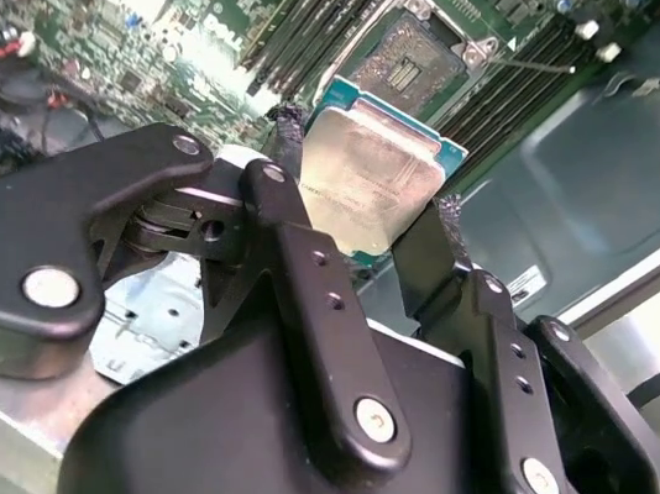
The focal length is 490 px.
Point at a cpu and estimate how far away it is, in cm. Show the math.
Location: (365, 179)
Opposite edges: (303, 139), (420, 211)
Span in pixels = sqrt((420 - 303)^2 + (211 - 139)^2) = 137 px
Actual span ≈ 4.2 cm
Depth = focal length * actual span / span in pixels = 490 * 4.2 / 137 = 15.0 cm
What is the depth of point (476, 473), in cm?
7.0
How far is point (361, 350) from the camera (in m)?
0.07
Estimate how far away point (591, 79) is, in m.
0.30
